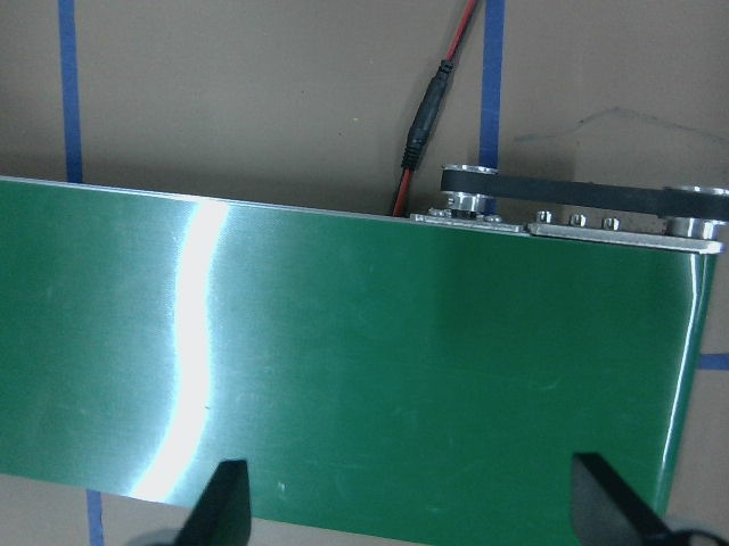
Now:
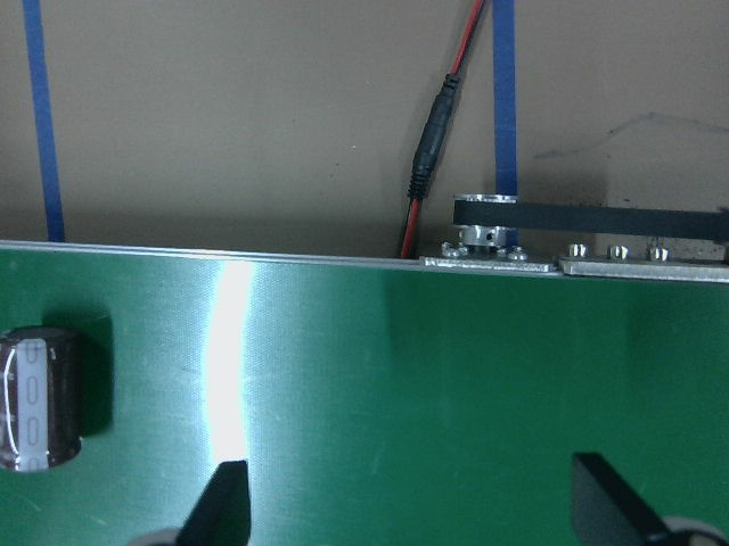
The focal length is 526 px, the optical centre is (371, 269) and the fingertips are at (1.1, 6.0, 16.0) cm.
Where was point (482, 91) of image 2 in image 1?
[472, 78]
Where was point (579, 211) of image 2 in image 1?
[551, 183]
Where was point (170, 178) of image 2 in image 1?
[185, 135]
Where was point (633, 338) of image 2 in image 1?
[588, 294]
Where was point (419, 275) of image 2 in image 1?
[409, 228]
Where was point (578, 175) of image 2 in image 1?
[550, 157]
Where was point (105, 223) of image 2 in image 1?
[121, 173]
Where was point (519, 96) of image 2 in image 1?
[504, 84]
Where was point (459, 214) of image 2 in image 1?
[446, 181]
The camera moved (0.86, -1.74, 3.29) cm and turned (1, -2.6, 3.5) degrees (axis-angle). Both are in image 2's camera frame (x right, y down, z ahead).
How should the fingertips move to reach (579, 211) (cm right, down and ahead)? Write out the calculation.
Match in image 1: (551, 183)
Lens distortion: small
With the camera's turn undone = (551, 183) rotated by (-1, 2.6, -3.5) degrees = (572, 179)
Parallax in y = 179 - 211 = -32 px
Pixels from centre = 179 - 269 = -90 px
Depth = (focal length × move down - pixels from centre × move ahead) / parallax = (526 × (-1.74) - (-90) × 3.29) / (-32) = (-915.24 - (-296.1)) / (-32) = -619.14 / (-32) = 19.3 cm
Right of the camera = (x - centre x) × depth / focal length = (579 - 371) × 19.3 / 526 = 7.6 cm
Down from the camera = (y - centre y) × depth / focal length = (211 - 269) × 19.3 / 526 = -2.1 cm
From the fingertips = (right, down, depth) - fingertips = (7.6, -2.1, 19.3) - (1.1, 6.0, 16.0) = (6.5, -8.1, 3.3) cm
If I closed now, would that point be between the fingertips? no
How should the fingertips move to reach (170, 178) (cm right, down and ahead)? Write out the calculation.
Match in image 1: (185, 135)
Lens distortion: small
With the camera's turn undone = (185, 135) rotated by (-1, 2.6, -3.5) degrees = (205, 157)
Parallax in x = 205 - 170 = 35 px
Pixels from centre = 205 - 371 = -166 px
Depth = (focal length × move right - pixels from centre × move ahead) / parallax = (526 × 0.86 - (-166) × 3.29) / 35 = (452.36 - (-546.14)) / 35 = 998.5 / 35 = 28.5 cm
Right of the camera = (x - centre x) × depth / focal length = (170 - 371) × 28.5 / 526 = -10.9 cm
Down from the camera = (y - centre y) × depth / focal length = (178 - 269) × 28.5 / 526 = -4.9 cm
From the fingertips = (right, down, depth) - fingertips = (-10.9, -4.9, 28.5) - (1.1, 6.0, 16.0) = (-12.0, -10.9, 12.5) cm
If I closed now, would that point be between the fingertips? no
